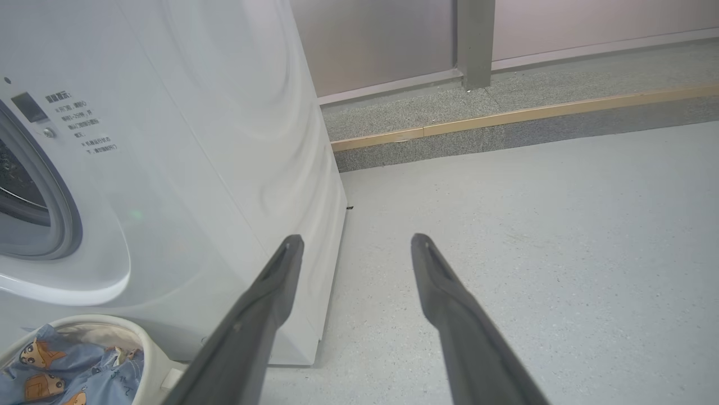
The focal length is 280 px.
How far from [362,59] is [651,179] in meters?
0.979

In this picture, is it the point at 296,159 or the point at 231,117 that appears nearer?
the point at 231,117

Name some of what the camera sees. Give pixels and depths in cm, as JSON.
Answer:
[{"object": "big white front-loading washing machine", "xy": [225, 140], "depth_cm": 29.2}, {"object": "grey stone step", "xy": [505, 115], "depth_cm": 81.3}]

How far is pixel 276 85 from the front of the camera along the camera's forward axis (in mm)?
423

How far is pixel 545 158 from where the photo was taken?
2.578 feet

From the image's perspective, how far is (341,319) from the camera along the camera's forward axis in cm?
53.4

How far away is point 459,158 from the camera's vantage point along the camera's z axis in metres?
0.879

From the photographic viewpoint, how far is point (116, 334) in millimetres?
383

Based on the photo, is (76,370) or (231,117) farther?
(76,370)

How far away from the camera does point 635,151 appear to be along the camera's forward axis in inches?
28.31

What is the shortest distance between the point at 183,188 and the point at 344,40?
1036 millimetres

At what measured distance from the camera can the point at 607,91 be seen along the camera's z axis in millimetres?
780

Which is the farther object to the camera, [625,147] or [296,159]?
[625,147]

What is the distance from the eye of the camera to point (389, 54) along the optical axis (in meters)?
1.086

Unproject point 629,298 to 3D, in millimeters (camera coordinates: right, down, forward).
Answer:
(460, 165, 444)

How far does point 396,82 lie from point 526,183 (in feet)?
2.112

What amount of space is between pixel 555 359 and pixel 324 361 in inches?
14.39

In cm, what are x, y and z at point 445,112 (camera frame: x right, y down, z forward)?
(28.9, -29.1, 90.7)
